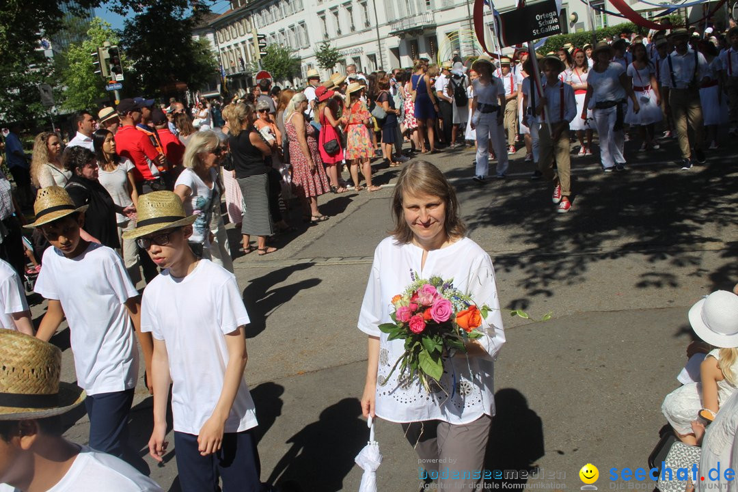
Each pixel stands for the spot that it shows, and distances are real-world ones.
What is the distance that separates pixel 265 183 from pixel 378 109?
17.9 feet

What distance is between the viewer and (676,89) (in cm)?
998

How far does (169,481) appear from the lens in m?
4.22

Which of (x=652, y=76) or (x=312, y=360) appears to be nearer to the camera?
(x=312, y=360)

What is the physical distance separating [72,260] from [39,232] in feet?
15.2

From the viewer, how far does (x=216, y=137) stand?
584cm

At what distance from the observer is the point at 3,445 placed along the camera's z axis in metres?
1.76

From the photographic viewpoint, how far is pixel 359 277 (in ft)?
24.8

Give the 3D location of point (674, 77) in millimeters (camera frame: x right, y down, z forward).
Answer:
(4607, -2538, 10008)

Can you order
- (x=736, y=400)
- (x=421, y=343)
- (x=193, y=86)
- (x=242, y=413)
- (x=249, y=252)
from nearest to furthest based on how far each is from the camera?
(x=736, y=400) < (x=421, y=343) < (x=242, y=413) < (x=249, y=252) < (x=193, y=86)

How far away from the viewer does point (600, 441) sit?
12.8 ft

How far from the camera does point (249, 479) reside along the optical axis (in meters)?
3.20

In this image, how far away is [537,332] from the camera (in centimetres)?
551

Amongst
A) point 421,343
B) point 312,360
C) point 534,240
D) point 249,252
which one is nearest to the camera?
point 421,343

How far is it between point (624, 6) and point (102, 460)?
643 cm

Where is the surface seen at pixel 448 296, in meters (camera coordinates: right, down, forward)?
(0.33, 0.21, 2.71)

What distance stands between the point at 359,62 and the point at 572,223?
2597 inches

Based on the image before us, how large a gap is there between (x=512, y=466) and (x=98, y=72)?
21798 mm

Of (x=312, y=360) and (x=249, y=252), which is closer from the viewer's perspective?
(x=312, y=360)

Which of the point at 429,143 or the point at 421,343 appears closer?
the point at 421,343

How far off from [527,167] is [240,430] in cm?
972

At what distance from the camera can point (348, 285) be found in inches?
291

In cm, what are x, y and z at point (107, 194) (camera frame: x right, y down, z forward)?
(-250, -49, 635)
